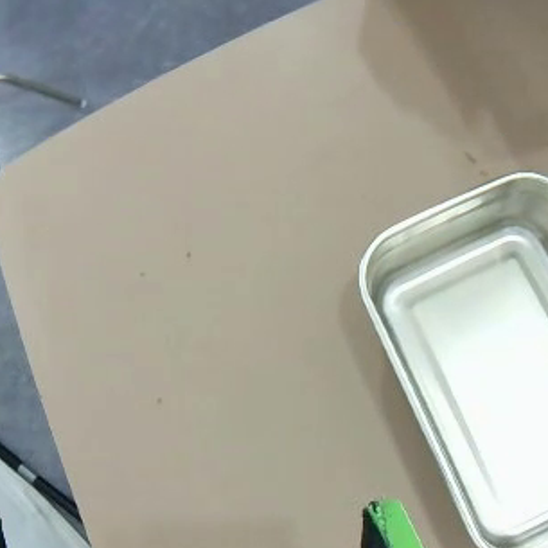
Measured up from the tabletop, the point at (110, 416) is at zero centimetres.
